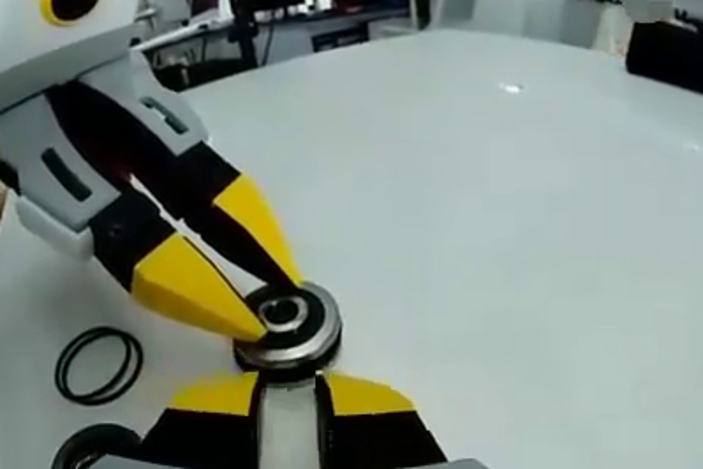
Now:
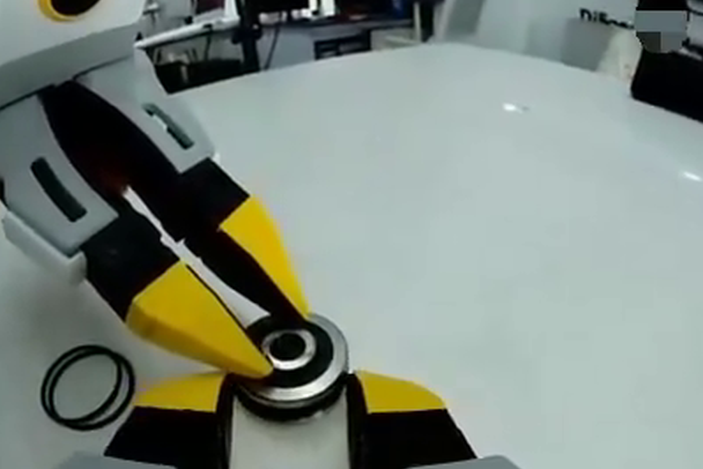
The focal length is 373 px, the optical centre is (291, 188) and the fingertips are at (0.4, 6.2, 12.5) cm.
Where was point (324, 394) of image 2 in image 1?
[316, 355]
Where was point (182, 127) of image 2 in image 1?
[177, 116]
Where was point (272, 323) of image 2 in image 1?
[268, 292]
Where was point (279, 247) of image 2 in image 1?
[272, 223]
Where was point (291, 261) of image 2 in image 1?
[284, 236]
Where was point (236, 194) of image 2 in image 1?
[228, 173]
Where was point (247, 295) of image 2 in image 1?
[243, 266]
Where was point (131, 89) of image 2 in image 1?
[129, 84]
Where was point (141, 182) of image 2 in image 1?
[142, 167]
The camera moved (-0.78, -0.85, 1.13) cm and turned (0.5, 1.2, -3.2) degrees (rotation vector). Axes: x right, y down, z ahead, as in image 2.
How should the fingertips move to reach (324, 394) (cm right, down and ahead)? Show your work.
Match in image 1: (316, 355)
Lens distortion: too large to triangulate
Depth ≈ 11.0 cm
Right of the camera ≈ 1.1 cm
Down from the camera ≈ 6.8 cm
From the fingertips = (right, down, depth) − fingertips = (1.1, 6.8, 11.0) − (0.4, 6.2, 12.5) = (0.7, 0.6, -1.5) cm
Between the fingers? yes
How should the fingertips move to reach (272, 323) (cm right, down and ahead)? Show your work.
Match in image 1: (268, 292)
Lens distortion: too large to triangulate
Depth ≈ 13.1 cm
Right of the camera ≈ -0.7 cm
Down from the camera ≈ 5.0 cm
From the fingertips = (right, down, depth) − fingertips = (-0.7, 5.0, 13.1) − (0.4, 6.2, 12.5) = (-1.1, -1.2, 0.6) cm
Between the fingers? maybe
